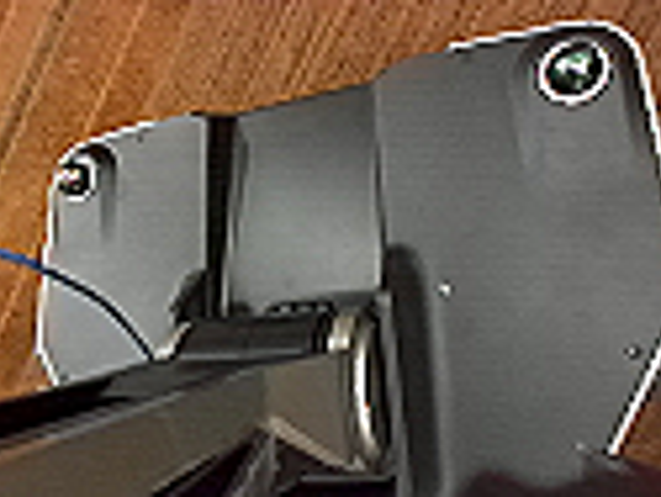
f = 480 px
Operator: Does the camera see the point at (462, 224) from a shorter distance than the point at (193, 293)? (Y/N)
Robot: Y.
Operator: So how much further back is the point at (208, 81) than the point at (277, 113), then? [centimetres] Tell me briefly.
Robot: 32.1 cm behind.
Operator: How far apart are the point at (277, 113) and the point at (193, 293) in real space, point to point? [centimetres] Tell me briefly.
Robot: Straight line: 21.0 cm.
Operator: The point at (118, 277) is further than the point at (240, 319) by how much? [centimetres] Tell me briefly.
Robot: Roughly 16.7 cm.
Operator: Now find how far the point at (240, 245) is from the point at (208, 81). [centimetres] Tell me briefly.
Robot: About 43.3 cm apart.
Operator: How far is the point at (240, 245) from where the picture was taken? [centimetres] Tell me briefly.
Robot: That's 53.2 cm.
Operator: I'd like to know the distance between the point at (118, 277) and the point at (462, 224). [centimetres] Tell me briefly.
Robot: 37.9 cm
